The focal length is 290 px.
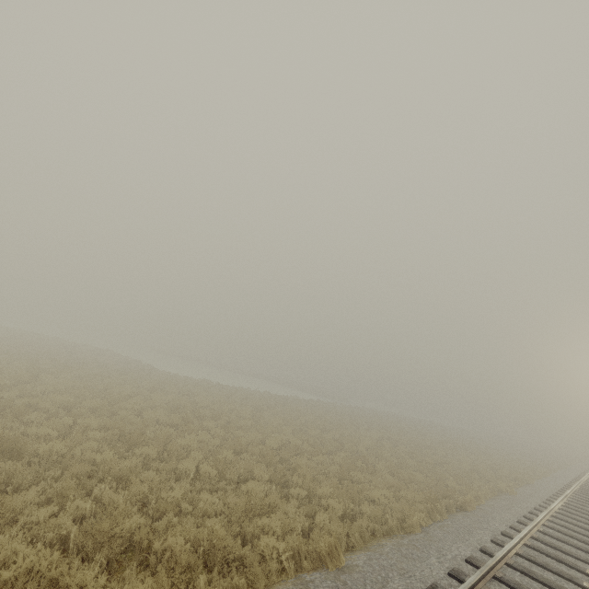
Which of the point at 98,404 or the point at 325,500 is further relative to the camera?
the point at 98,404

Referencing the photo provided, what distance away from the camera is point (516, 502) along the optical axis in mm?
13352

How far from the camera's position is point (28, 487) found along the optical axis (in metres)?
6.57

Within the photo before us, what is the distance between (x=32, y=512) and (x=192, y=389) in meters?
19.4

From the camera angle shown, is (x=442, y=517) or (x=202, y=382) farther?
(x=202, y=382)

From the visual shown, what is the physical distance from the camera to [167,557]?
5.16 meters

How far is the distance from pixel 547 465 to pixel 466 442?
6917 millimetres

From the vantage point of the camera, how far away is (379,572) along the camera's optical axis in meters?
5.88

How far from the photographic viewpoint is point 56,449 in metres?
7.85

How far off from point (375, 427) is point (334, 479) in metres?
19.5

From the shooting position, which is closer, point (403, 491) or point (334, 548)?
point (334, 548)

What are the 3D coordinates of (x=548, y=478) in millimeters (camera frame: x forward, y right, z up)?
(22219, 19198, -13852)

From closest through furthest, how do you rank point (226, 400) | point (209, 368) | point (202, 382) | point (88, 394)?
point (88, 394) → point (226, 400) → point (202, 382) → point (209, 368)

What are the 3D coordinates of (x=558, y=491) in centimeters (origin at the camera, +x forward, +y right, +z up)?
(1661, 1487, -1113)

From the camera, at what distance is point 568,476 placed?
24.7 metres

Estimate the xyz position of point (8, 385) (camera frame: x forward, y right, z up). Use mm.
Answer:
(12992, -12606, -3999)

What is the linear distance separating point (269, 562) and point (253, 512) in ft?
6.16

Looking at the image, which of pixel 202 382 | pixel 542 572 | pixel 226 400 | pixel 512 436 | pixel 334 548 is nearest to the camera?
pixel 334 548

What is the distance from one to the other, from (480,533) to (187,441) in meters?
9.79

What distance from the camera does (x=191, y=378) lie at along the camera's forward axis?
1251 inches
